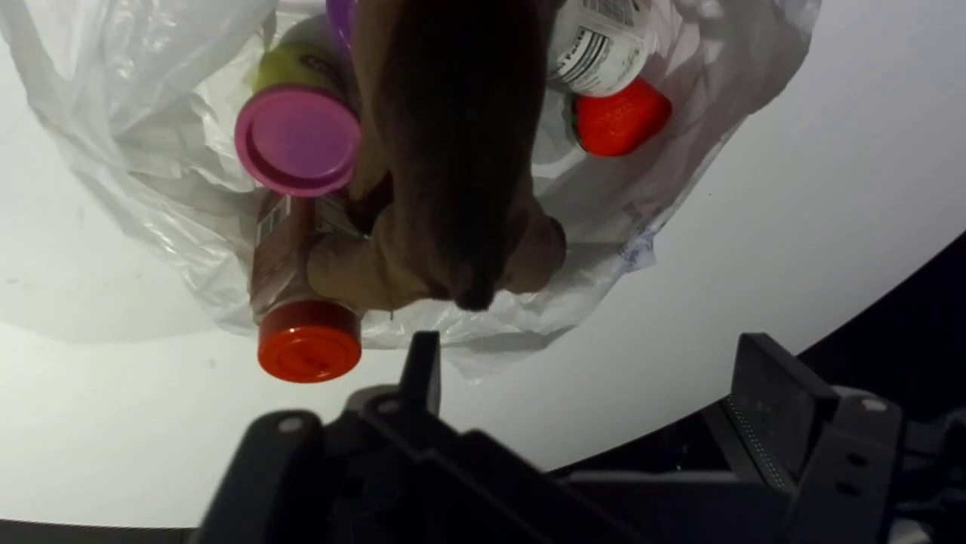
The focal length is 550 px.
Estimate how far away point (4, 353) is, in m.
0.347
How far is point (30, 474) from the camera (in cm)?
45.2
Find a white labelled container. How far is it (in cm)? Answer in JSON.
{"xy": [604, 50], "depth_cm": 22.8}
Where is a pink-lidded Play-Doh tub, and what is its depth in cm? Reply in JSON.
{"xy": [298, 140], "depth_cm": 22.6}
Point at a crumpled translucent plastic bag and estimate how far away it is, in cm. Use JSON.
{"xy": [166, 84], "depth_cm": 20.4}
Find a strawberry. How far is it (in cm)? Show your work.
Location: (622, 117)
Edge pixels: (576, 133), (671, 103)
Apparent size = √((671 - 576)² + (133 - 103)²) = 100 px
Actual size ≈ 4.7 cm
Depth = focal length · actual size / apparent size = 550 · 4.7 / 100 = 25.9 cm
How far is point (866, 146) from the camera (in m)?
0.387
